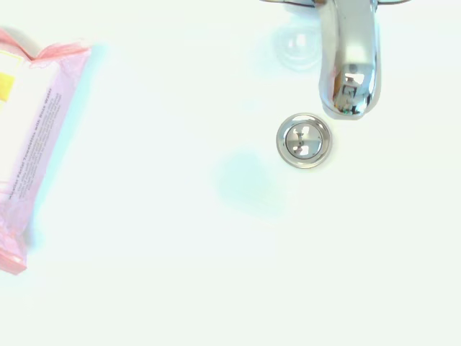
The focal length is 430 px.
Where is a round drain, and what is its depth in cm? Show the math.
Location: (303, 136)
Endpoints: (303, 113), (303, 168)
Span in pixels = 168 - 113 = 55 px
True span ≈ 5.7 cm
Depth = focal length · true span / span in pixels = 430 · 5.7 / 55 = 44.6 cm
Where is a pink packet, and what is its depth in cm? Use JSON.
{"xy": [37, 86], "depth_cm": 43.6}
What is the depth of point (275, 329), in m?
0.428
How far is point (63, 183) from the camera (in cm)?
45.4
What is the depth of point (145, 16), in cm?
46.6
